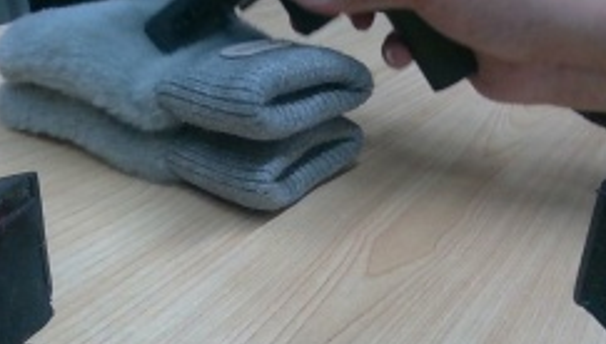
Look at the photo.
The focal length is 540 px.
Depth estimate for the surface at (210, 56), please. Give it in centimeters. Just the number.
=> 25.2
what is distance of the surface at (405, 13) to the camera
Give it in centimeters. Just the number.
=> 23.5
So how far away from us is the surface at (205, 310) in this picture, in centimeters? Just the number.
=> 19.5
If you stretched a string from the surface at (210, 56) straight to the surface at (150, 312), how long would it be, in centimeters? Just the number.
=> 12.2
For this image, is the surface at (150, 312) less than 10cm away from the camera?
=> Nope.
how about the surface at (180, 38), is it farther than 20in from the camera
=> Nope.
